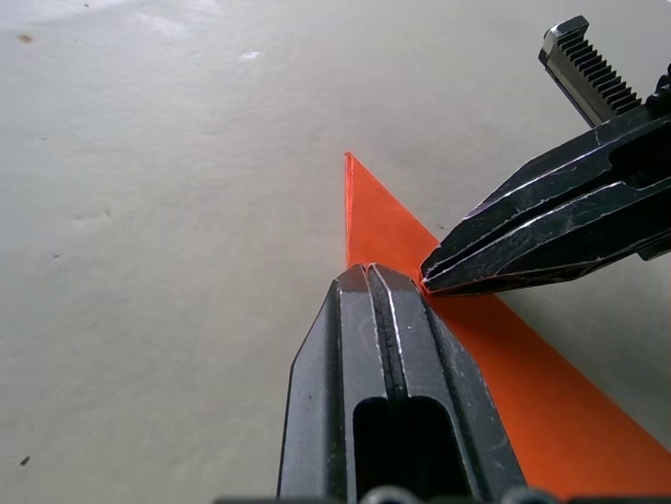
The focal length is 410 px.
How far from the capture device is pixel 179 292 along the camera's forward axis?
99mm

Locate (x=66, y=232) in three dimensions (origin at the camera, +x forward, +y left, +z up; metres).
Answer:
(0.101, 0.067, 0.005)

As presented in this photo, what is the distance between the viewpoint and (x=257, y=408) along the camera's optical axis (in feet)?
0.286

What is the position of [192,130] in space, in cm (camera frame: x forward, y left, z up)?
(13.4, 4.7, 3.9)

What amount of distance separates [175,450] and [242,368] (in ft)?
0.067

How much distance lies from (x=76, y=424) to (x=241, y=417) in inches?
1.24

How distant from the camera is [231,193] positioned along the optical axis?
0.122m

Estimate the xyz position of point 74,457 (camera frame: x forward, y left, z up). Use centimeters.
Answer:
(7.6, 4.9, -3.9)

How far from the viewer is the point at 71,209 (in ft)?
0.346

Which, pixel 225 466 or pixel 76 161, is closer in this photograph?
pixel 225 466

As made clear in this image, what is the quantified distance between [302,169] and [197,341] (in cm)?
6.7

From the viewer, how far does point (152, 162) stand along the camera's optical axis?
0.398 ft

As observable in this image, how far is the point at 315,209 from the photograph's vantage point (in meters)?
0.126

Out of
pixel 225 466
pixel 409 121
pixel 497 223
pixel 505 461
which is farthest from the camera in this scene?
pixel 409 121

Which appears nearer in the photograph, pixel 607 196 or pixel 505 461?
pixel 505 461

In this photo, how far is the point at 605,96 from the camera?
0.402ft

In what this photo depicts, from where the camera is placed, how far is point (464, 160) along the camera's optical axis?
6.46 inches

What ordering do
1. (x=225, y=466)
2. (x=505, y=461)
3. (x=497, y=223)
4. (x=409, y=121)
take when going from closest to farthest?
(x=505, y=461) → (x=225, y=466) → (x=497, y=223) → (x=409, y=121)

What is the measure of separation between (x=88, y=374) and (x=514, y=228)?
10.3 centimetres

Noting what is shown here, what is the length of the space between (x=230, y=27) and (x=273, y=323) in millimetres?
144

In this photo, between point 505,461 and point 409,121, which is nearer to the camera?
point 505,461

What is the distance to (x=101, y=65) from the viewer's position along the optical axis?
0.463 feet

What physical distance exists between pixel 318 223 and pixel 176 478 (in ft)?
0.240
